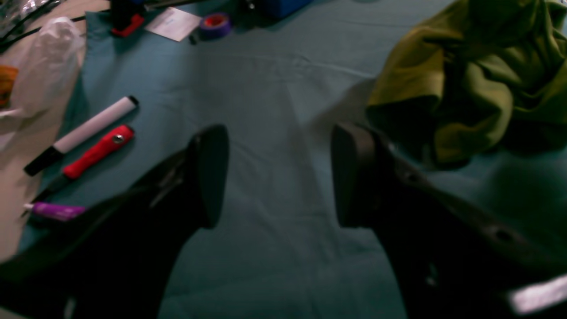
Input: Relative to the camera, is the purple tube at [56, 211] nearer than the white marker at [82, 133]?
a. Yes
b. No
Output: a
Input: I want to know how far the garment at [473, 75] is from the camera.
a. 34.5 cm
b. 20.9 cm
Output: b
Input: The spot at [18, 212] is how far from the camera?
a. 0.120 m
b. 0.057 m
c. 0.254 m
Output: c
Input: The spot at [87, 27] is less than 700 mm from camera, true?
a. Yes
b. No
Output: a
